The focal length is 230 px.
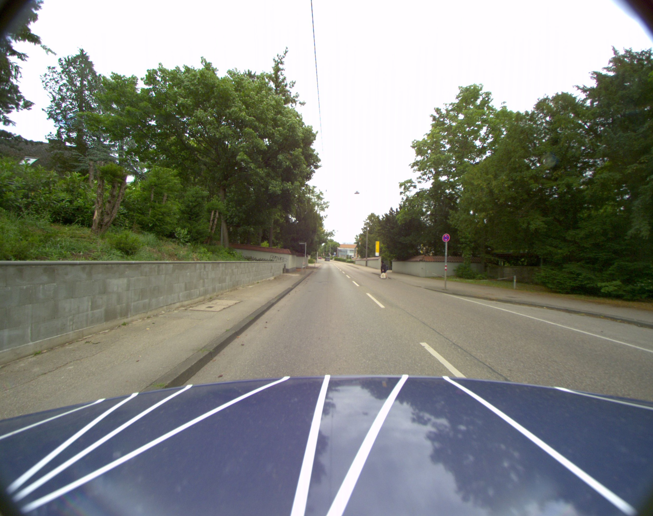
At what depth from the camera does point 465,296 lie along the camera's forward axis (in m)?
10.6

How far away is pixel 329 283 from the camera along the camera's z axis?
15.3m

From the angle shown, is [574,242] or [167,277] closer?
[167,277]

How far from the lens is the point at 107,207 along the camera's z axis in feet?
25.7

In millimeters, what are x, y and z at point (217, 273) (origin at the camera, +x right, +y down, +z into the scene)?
(-3838, 546, 8149)

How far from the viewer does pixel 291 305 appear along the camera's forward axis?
8.31 meters

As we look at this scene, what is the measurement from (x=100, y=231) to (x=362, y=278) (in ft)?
50.6

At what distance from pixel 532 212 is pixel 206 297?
49.6ft

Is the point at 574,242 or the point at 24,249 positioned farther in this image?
the point at 574,242

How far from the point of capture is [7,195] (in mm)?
5458

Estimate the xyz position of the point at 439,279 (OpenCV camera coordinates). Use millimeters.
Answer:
(9139, 1779, 18550)

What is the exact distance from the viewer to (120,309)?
4.38 metres

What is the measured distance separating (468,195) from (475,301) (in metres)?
5.49

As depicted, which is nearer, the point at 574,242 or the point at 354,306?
the point at 354,306

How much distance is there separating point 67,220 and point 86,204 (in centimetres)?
68

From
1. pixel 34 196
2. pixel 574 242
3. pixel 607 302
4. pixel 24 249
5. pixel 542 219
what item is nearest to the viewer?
pixel 24 249

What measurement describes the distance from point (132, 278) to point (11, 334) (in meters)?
1.83

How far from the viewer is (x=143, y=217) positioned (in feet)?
28.8

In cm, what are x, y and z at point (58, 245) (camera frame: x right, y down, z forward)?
(-616, -29, 534)

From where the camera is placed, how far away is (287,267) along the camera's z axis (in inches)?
877

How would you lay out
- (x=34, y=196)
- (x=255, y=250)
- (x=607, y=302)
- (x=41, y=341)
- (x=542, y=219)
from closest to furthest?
(x=41, y=341) < (x=34, y=196) < (x=607, y=302) < (x=542, y=219) < (x=255, y=250)

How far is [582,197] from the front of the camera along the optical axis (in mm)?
10059

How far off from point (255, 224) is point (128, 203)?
938 centimetres
